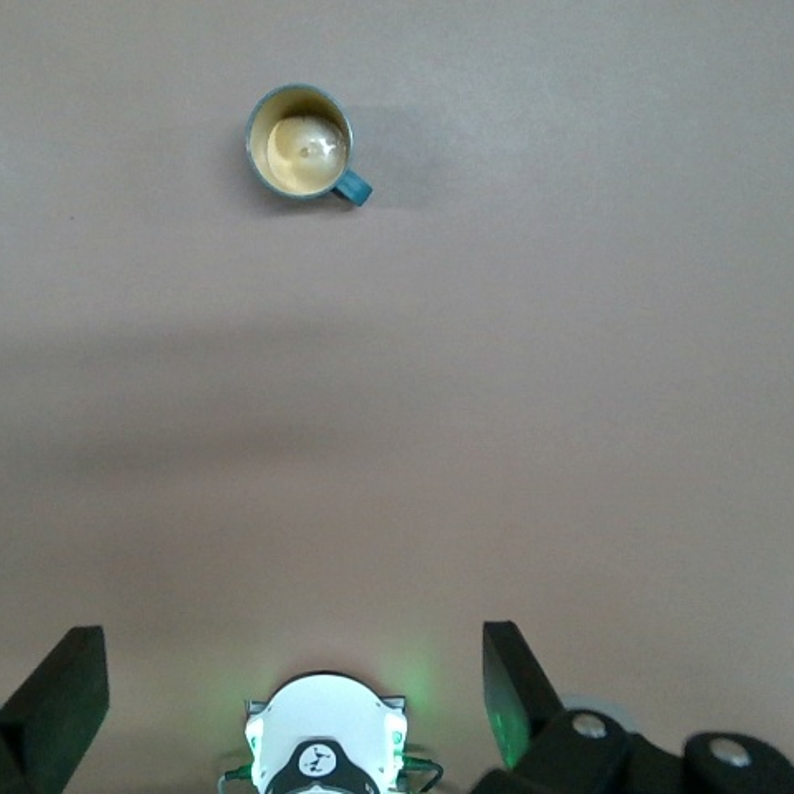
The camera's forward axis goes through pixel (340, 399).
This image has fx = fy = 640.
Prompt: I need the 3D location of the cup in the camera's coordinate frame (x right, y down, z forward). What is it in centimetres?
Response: -3.6, -23.2, 57.1

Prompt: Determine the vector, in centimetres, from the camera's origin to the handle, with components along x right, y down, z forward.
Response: 1.1, -18.5, 55.5

